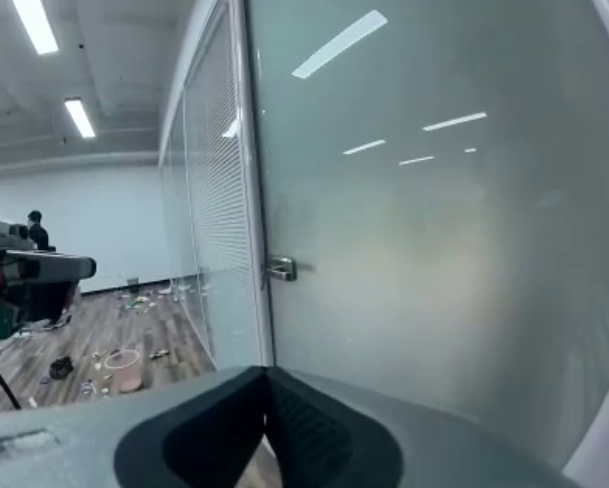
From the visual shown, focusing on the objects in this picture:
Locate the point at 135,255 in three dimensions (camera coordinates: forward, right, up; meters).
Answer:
(3.772, -3.196, -0.210)

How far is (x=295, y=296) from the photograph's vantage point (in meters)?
0.692

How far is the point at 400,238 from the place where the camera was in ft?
1.319

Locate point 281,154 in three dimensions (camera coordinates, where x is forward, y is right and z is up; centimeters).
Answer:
(65.7, -6.1, 26.0)

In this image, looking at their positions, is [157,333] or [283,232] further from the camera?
[157,333]

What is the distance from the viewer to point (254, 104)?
73.7 cm

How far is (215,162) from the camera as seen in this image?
3.451 ft

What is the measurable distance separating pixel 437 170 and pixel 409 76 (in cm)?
16.1

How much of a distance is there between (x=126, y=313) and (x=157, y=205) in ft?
7.237

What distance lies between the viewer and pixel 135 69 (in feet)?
7.549

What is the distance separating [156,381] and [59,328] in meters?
2.087

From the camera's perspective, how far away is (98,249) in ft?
10.907

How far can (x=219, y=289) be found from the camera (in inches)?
49.45

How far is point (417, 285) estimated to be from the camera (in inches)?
15.17

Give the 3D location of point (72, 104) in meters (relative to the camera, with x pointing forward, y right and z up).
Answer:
(1.722, -2.645, 1.697)

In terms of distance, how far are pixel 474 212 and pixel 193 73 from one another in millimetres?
1739

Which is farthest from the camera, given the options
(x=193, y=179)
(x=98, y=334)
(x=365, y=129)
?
(x=98, y=334)

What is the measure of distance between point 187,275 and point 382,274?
7.174ft

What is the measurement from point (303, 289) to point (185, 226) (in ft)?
5.395

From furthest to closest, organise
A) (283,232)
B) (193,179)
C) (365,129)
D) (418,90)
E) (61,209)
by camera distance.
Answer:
(61,209)
(193,179)
(283,232)
(365,129)
(418,90)

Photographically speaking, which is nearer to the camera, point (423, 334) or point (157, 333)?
point (423, 334)

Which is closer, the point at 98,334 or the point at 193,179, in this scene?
the point at 193,179

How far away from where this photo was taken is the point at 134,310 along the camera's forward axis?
110.78 inches
